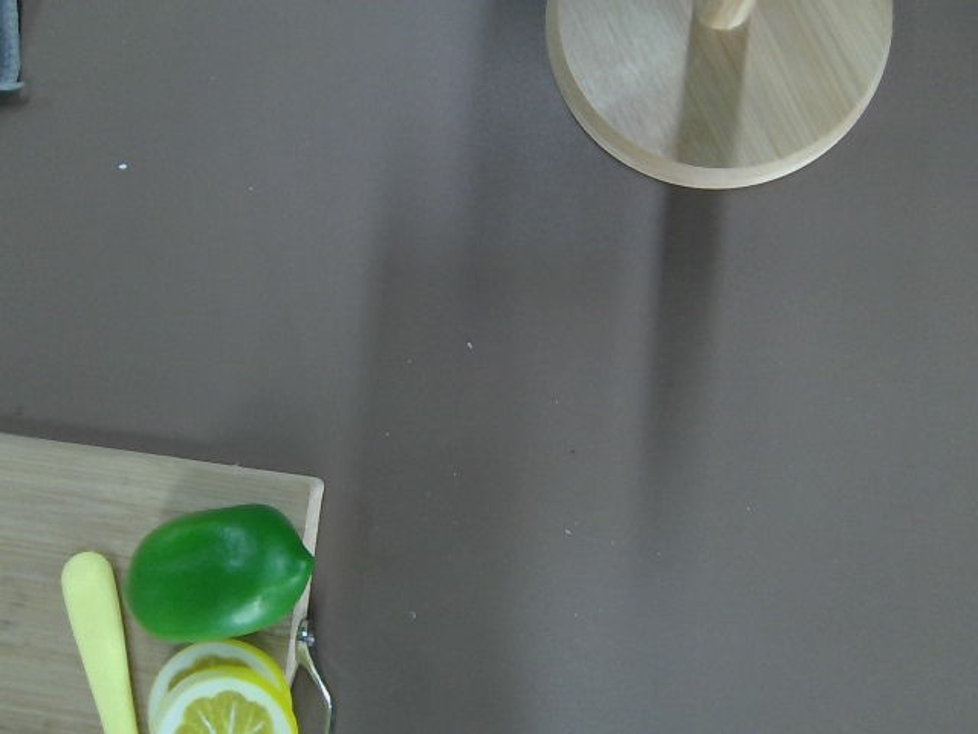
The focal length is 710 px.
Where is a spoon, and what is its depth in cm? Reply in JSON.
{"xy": [89, 592], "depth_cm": 29.1}
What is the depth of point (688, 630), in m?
0.304
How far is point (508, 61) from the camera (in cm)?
32.3
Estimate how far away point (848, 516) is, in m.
0.303
